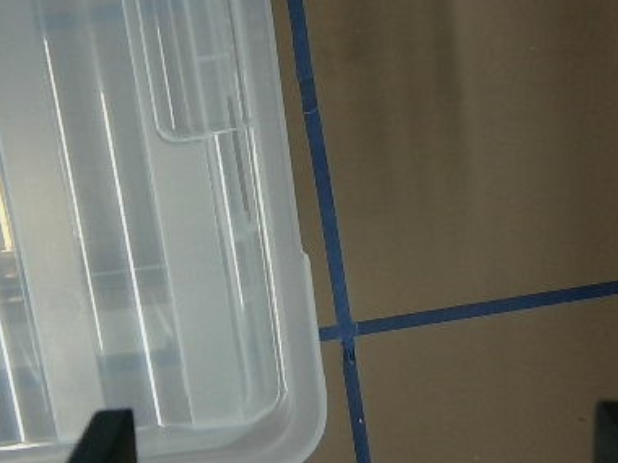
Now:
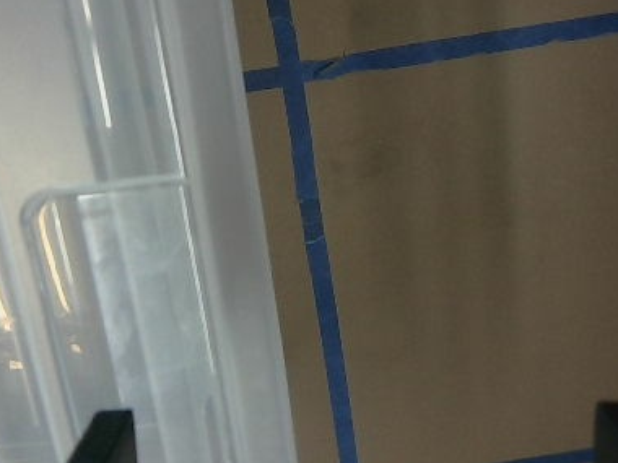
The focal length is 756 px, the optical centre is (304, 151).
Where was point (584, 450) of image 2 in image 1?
[527, 296]
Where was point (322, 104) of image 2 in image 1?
[315, 4]
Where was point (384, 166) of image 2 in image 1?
[362, 52]
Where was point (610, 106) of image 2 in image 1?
[528, 5]
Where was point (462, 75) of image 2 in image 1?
out of view
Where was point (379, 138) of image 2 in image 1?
[357, 30]
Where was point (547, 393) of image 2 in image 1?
[497, 244]
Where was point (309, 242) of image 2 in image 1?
[307, 113]
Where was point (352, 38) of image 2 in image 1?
out of view
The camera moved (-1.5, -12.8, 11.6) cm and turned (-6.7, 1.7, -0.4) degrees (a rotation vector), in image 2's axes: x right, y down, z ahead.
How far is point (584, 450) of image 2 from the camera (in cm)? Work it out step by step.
Same point in image 1: (527, 296)
Lens distortion: small
Without the rotation = (527, 296) rotated by (6.7, -1.7, 0.4) degrees = (499, 207)
Parallax in y = 207 - 450 = -243 px
Pixels from centre = 207 - 151 = 56 px
Depth = (focal length * move down - pixels from centre * move ahead) / parallax = (756 * (-12.8) - 56 * 11.6) / (-243) = (-9676.8 - 649.6) / (-243) = -10326.4 / (-243) = 42.5 cm
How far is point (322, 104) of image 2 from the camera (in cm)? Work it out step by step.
Same point in image 1: (315, 4)
Lens distortion: small
Without the rotation = (315, 4) rotated by (6.7, -1.7, 0.4) degrees = (294, -90)
Parallax in y = -90 - 104 = -194 px
Pixels from centre = -90 - 151 = -241 px
Depth = (focal length * move down - pixels from centre * move ahead) / parallax = (756 * (-12.8) - (-241) * 11.6) / (-194) = (-9676.8 - (-2795.6)) / (-194) = -6881.2 / (-194) = 35.5 cm
